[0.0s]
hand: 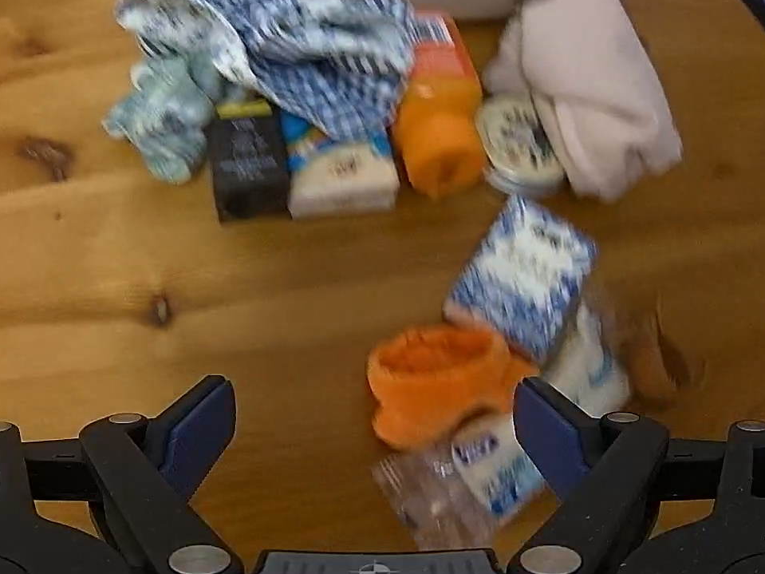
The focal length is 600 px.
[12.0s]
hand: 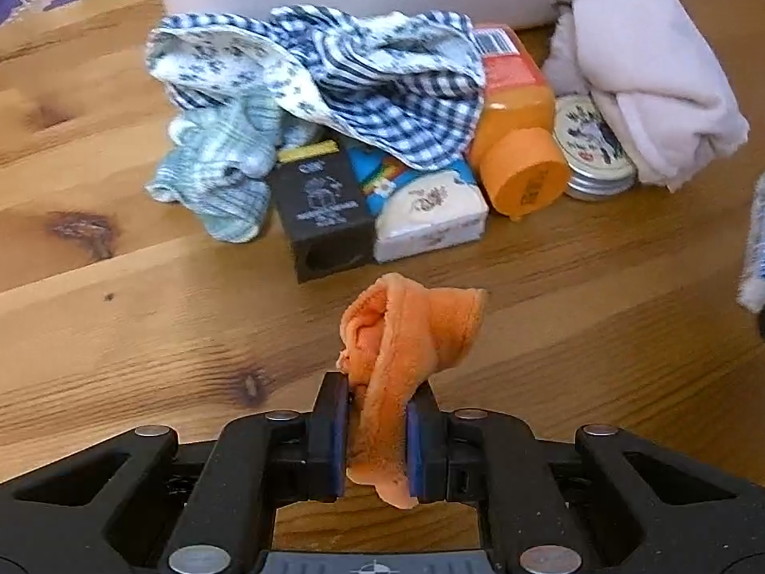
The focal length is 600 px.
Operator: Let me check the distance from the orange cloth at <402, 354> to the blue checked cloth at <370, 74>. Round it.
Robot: 12 cm.
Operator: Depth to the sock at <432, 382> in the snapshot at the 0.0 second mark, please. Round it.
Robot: 23 cm.
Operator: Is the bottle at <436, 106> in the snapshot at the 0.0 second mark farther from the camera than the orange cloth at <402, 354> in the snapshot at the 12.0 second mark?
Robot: Yes.
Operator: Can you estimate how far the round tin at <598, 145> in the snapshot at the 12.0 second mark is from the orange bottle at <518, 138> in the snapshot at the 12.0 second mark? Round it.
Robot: 6 cm.
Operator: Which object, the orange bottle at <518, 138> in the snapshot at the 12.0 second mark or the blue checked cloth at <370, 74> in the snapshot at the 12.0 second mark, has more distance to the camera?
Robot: The orange bottle.
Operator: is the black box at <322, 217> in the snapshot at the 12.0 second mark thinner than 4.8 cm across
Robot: Yes.
